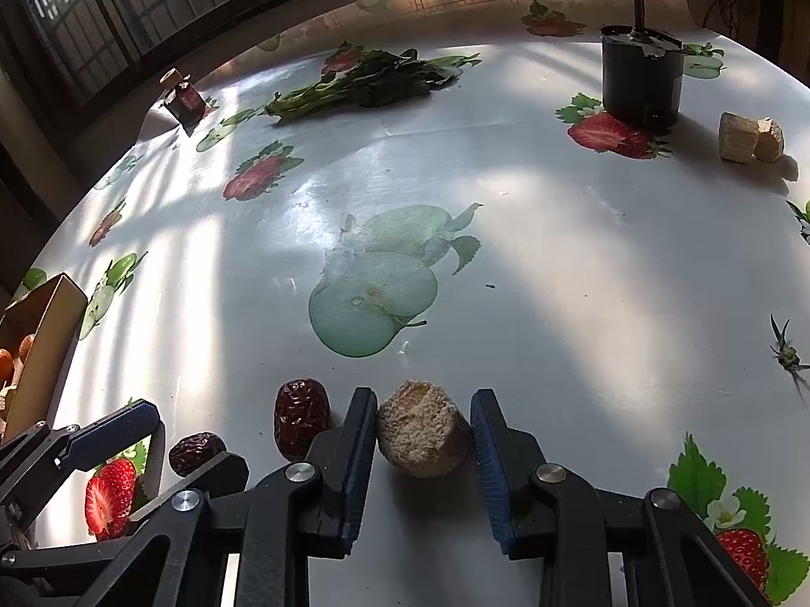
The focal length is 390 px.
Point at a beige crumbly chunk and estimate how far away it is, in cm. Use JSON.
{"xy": [423, 436], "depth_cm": 10.5}
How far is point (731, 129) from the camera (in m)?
0.155
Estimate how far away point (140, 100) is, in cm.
112.4
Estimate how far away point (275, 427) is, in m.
0.127
